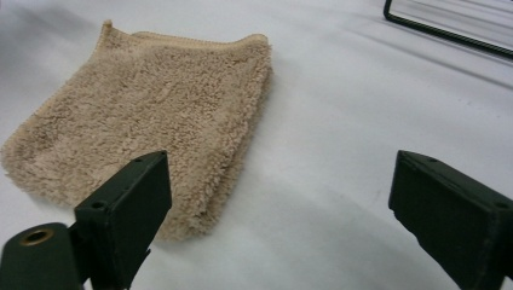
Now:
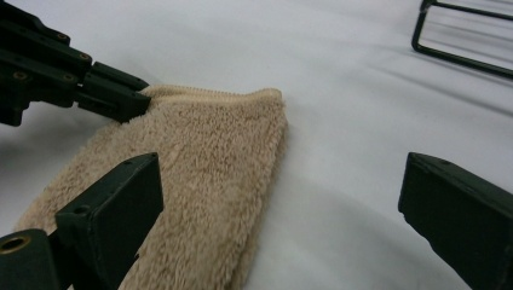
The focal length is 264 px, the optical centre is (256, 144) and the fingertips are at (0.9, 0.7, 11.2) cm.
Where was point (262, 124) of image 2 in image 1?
[249, 64]
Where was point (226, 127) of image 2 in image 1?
[217, 68]
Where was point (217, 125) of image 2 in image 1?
[208, 66]
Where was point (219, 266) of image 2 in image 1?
[209, 170]
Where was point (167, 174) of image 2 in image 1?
[159, 106]
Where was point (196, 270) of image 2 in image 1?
[187, 178]
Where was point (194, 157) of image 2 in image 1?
[185, 92]
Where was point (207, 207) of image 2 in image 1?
[198, 131]
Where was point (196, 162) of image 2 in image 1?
[188, 95]
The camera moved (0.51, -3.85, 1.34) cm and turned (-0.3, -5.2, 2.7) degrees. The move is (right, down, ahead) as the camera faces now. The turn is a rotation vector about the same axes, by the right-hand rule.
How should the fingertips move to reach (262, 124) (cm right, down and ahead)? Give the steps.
In image 1: (249, 64)
Lens distortion: small
Corrected for the turn = (249, 64) rotated by (0.3, 5.2, -2.7) degrees = (269, 62)
Shift in y = 62 − 124 = -62 px
Pixels from centre = 62 − 144 = -82 px
Depth = (focal length × move down − pixels from centre × move ahead) ÷ shift = (264 × (-3.85) − (-82) × 1.34) ÷ (-62) = (-1016.4 − (-109.88)) ÷ (-62) = -906.52 ÷ (-62) = 14.6 cm
Right of the camera = (x − centre x) × depth ÷ focal length = (262 − 256) × 14.6 ÷ 264 = 0.3 cm
Down from the camera = (y − centre y) × depth ÷ focal length = (124 − 144) × 14.6 ÷ 264 = -1.1 cm
Offset = (right, down, depth) − fingertips = (0.3, -1.1, 14.6) − (0.9, 0.7, 11.2) = (-0.6, -1.8, 3.4) cm
Between the fingers? no
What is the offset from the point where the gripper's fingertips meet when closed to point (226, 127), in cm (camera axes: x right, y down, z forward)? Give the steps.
In image 1: (217, 68)
Lens distortion: small
Corrected for the turn = (217, 68) rotated by (0.3, 5.2, -2.7) degrees = (238, 69)
Shift in y = 69 − 127 = -58 px
Pixels from centre = 69 − 144 = -75 px
Depth = (focal length × move down − pixels from centre × move ahead) ÷ shift = (264 × (-3.85) − (-75) × 1.34) ÷ (-58) = (-1016.4 − (-100.5)) ÷ (-58) = -915.9 ÷ (-58) = 15.8 cm
Right of the camera = (x − centre x) × depth ÷ focal length = (226 − 256) × 15.8 ÷ 264 = -1.8 cm
Down from the camera = (y − centre y) × depth ÷ focal length = (127 − 144) × 15.8 ÷ 264 = -1.0 cm
Offset = (right, down, depth) − fingertips = (-1.8, -1.0, 15.8) − (0.9, 0.7, 11.2) = (-2.7, -1.7, 4.6) cm
Between the fingers? no
